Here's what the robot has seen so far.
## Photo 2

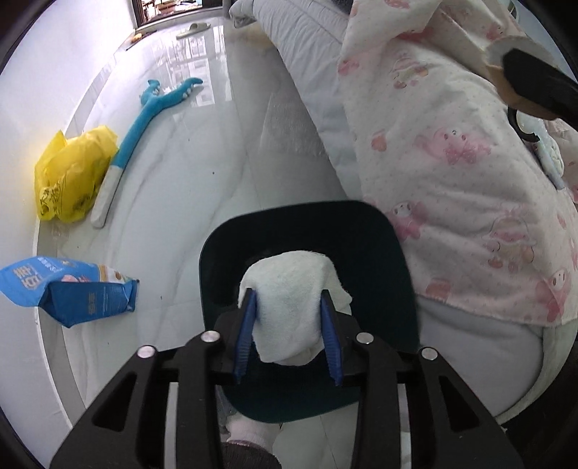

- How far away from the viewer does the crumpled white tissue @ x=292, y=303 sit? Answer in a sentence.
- Along the camera's viewing axis, the crumpled white tissue @ x=292, y=303 is 4.8 in out.
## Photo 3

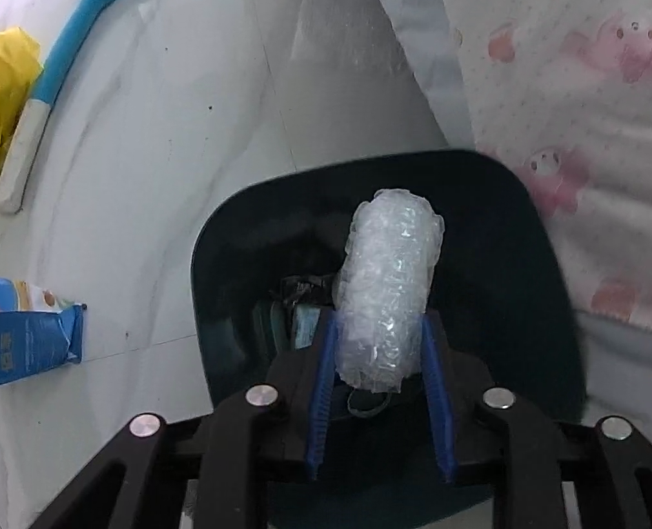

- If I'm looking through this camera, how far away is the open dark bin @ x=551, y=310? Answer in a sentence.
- Relative to the camera, the open dark bin @ x=551, y=310 sits at a depth of 9.5 in.
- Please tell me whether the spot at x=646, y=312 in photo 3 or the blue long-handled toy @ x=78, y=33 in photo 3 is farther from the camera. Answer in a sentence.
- Of the spot at x=646, y=312 in photo 3 and the blue long-handled toy @ x=78, y=33 in photo 3, the more distant from the viewpoint is the blue long-handled toy @ x=78, y=33 in photo 3.
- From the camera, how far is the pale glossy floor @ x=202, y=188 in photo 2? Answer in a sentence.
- The photo places the pale glossy floor @ x=202, y=188 in photo 2 at a depth of 21.1 in.
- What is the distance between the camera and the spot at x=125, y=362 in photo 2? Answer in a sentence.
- The range from the camera to the spot at x=125, y=362 in photo 2 is 14.9 in.
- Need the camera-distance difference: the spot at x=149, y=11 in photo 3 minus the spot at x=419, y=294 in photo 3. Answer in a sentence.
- With the spot at x=419, y=294 in photo 3 set to zero depth, the spot at x=149, y=11 in photo 3 sits at 17.7 in.
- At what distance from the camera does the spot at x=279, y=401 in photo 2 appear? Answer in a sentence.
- The spot at x=279, y=401 in photo 2 is at a depth of 7.6 in.
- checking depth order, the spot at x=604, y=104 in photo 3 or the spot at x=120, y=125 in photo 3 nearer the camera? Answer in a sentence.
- The nearer to the camera, of the spot at x=604, y=104 in photo 3 and the spot at x=120, y=125 in photo 3, is the spot at x=604, y=104 in photo 3.
